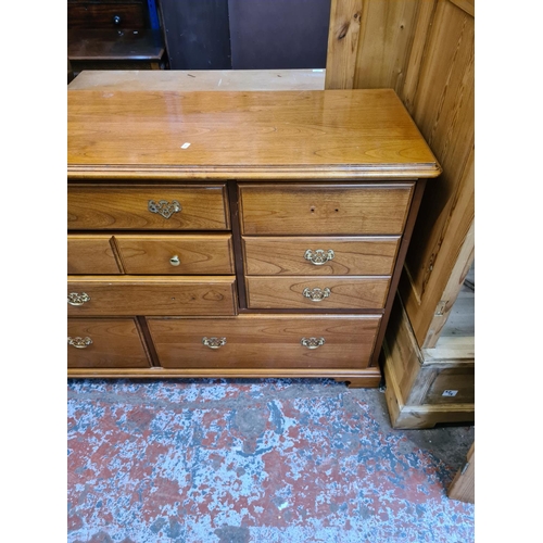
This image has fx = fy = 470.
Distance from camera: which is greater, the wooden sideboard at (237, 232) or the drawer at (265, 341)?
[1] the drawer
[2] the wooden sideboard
1

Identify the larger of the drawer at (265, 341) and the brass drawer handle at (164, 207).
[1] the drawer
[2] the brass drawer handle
1

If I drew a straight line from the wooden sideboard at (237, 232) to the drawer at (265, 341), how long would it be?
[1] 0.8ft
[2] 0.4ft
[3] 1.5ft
3

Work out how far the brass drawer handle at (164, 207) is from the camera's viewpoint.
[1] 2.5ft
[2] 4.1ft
2

